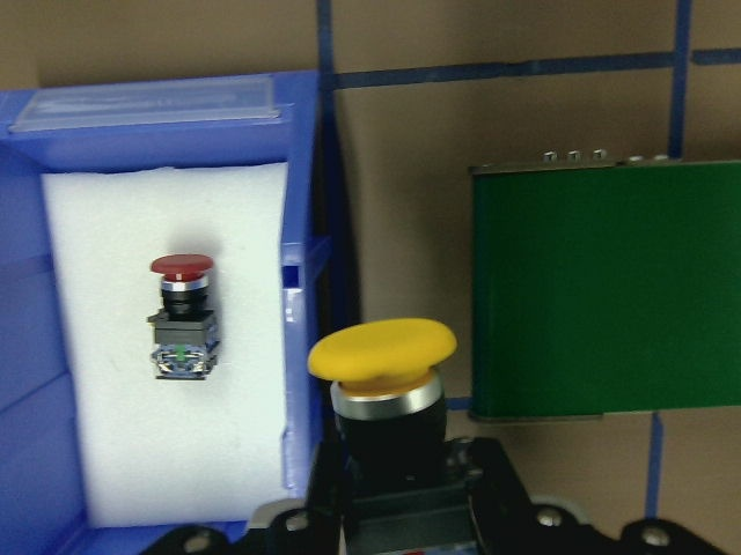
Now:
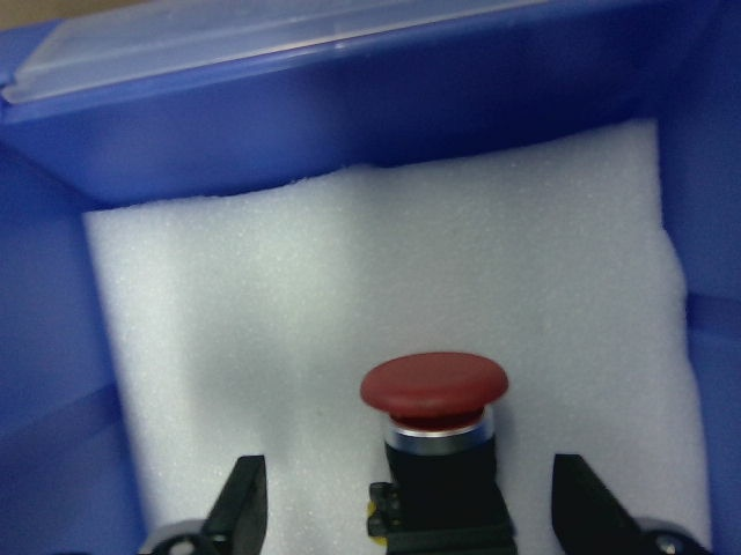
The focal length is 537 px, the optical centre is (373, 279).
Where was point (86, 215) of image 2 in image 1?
[41, 175]
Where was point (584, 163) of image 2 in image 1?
[267, 179]
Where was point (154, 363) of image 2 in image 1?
[71, 245]
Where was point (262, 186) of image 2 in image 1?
[126, 170]
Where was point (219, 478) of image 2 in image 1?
[98, 301]
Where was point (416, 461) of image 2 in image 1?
[169, 294]
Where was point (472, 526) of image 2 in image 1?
[190, 322]
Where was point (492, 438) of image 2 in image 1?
[204, 289]
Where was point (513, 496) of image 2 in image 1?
[229, 322]
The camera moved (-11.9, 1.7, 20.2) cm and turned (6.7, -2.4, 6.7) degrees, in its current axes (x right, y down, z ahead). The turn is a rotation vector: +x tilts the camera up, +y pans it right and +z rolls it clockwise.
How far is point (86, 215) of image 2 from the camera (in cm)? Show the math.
Same point in image 1: (41, 175)
Lens distortion: small
Without the rotation = (41, 175) rotated by (-6.7, 2.4, -6.7) degrees = (69, 277)
Shift in y = 277 - 215 = 62 px
Pixels from centre = 277 - 279 = -2 px
Depth = (focal length * move down - pixels from centre * move ahead) / shift = (537 * 1.7 - (-2) * 20.2) / 62 = (912.9 - (-40.4)) / 62 = 953.3 / 62 = 15.4 cm
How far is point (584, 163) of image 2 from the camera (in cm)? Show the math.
Same point in image 1: (267, 179)
Lens distortion: small
Without the rotation = (267, 179) rotated by (-6.7, 2.4, -6.7) degrees = (284, 255)
Shift in x = 284 - 584 = -300 px
Pixels from centre = 284 - 373 = -89 px
Depth = (focal length * move right - pixels from centre * move ahead) / shift = (537 * (-11.9) - (-89) * 20.2) / (-300) = (-6390.3 - (-1797.8)) / (-300) = -4592.5 / (-300) = 15.3 cm
